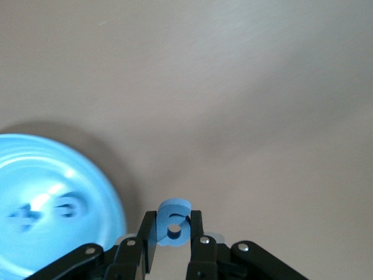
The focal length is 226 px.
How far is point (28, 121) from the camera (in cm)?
23.2
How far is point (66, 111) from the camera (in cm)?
23.1
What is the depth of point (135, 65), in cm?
22.5
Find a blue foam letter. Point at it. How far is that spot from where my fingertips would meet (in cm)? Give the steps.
Where the fingertips would meet: pixel (172, 223), depth: about 16.4 cm
Blue foam letter: pixel (173, 223), depth: about 14.6 cm
Forward = object depth - fingertip depth = 14.6 - 16.4 = -1.8 cm
Right of the fingertips: about 0.2 cm
Down from the fingertips: about -0.7 cm
Distance = sqrt(forward^2 + right^2 + down^2) = sqrt((-1.8)^2 + 0.2^2 + (-0.7)^2) = 1.9 cm
